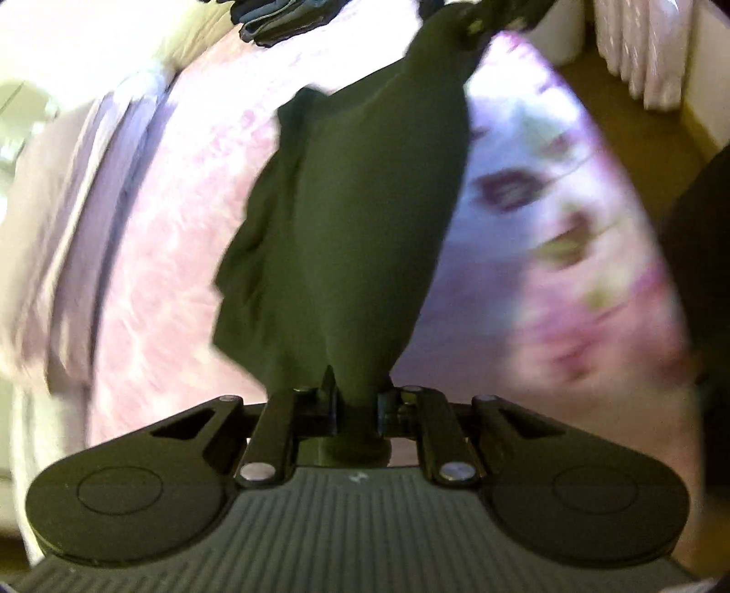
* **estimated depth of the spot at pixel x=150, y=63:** 772 mm
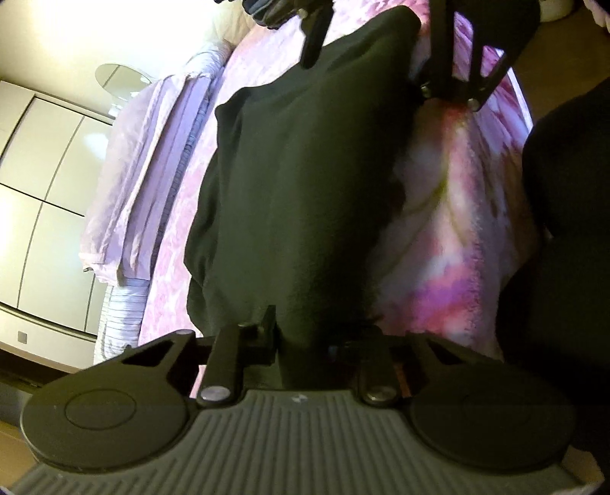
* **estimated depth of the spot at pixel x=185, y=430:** 46 mm
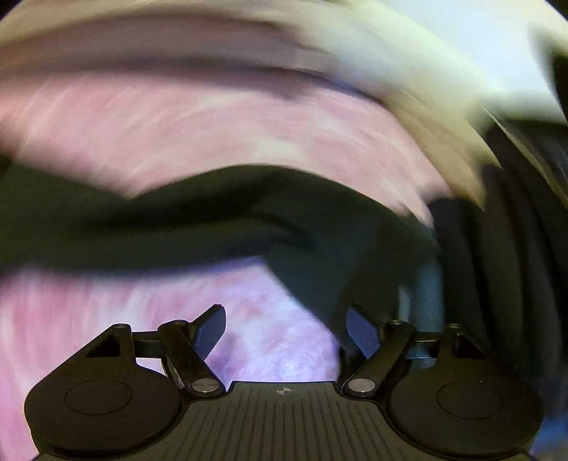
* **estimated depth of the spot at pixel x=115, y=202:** 208 mm
